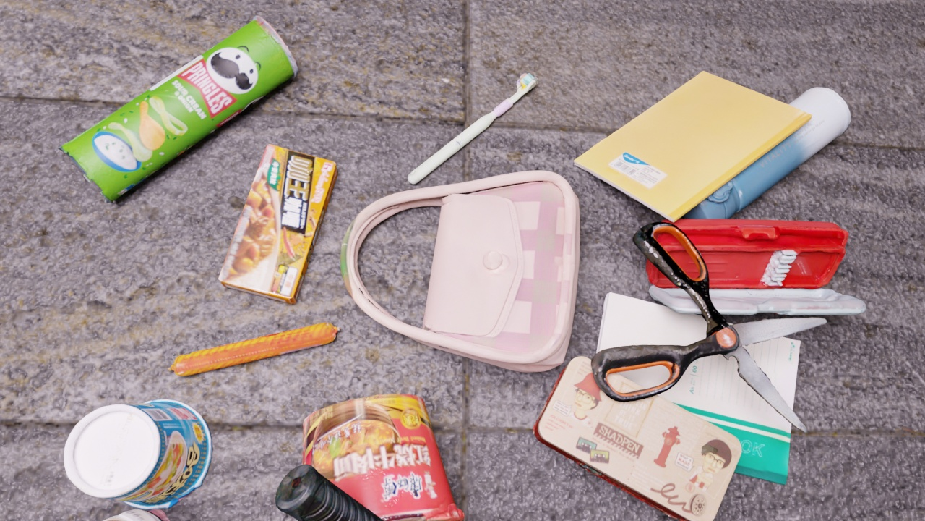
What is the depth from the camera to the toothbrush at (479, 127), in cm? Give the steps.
Opposite edges: (410, 183), (534, 75)
Physical size across the view: about 18.1 cm
Apparent size = sqrt((534 - 410)^2 + (183 - 75)^2) = 164 px
Focal length: about 660 px
Depth = focal length * physical size / apparent size = 660 * 18.1 / 164 = 72.8 cm
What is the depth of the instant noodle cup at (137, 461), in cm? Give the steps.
Opposite edges: (64, 454), (211, 454)
Physical size across the view: about 12.4 cm
Apparent size = 211 - 64 = 147 px
Depth = focal length * physical size / apparent size = 660 * 12.4 / 147 = 55.7 cm
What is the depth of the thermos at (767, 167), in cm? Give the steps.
Opposite edges: (683, 217), (841, 97)
Physical size across the view: about 21.8 cm
Apparent size = sqrt((841 - 683)^2 + (217 - 97)^2) = 198 px
Depth = focal length * physical size / apparent size = 660 * 21.8 / 198 = 72.7 cm
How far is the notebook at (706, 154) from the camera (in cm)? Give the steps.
Opposite edges: (575, 162), (809, 114)
Physical size across the view: about 25.8 cm
Apparent size = sqrt((809 - 575)^2 + (162 - 114)^2) = 239 px
Depth = focal length * physical size / apparent size = 660 * 25.8 / 239 = 71.2 cm
